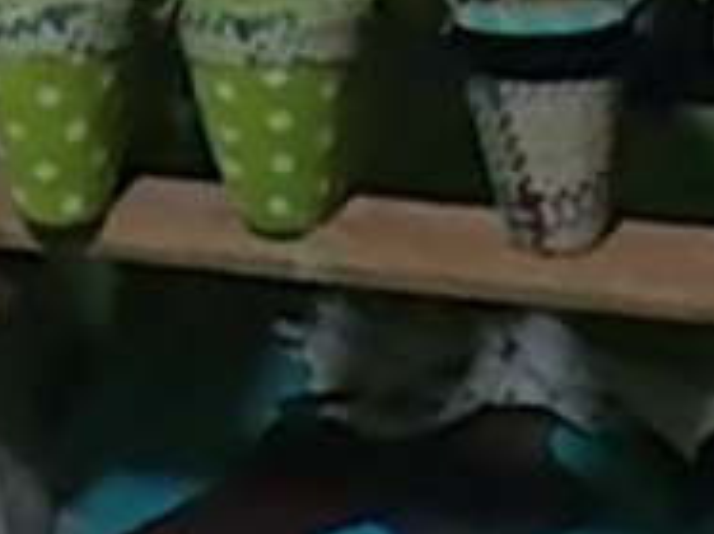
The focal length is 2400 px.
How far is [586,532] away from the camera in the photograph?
1117 mm

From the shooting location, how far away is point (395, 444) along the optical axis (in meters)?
1.185

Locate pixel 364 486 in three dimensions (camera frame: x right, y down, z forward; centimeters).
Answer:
(0.4, 10.5, 115.1)

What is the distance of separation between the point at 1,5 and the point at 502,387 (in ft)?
1.532

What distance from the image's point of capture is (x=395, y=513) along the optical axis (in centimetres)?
113.6

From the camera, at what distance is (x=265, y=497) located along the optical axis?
118.6 cm

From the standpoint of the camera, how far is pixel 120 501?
1143 mm

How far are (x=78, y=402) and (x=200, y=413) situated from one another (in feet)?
0.212

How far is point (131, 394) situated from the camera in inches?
48.91

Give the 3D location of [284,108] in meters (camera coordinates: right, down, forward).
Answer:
(-0.025, -0.055, 0.836)

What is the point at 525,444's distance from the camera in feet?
3.914

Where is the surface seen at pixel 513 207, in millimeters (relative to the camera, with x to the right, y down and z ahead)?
(54, -20, 835)

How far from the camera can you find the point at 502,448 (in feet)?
3.911

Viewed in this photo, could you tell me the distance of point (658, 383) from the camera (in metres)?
1.214
